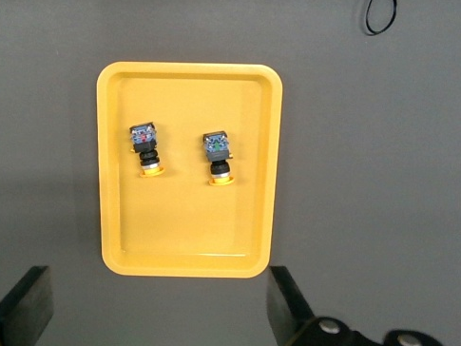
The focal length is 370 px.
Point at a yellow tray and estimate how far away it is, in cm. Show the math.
Location: (170, 224)
Edges: (185, 276), (190, 64)
Apparent size = sqrt((190 - 185)^2 + (276 - 64)^2) = 212 px
Physical size: about 33.6 cm
Depth = focal length * physical size / apparent size = 370 * 33.6 / 212 = 58.6 cm
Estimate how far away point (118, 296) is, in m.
0.63
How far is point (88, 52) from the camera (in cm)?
54.5
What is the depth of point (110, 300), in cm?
63.6
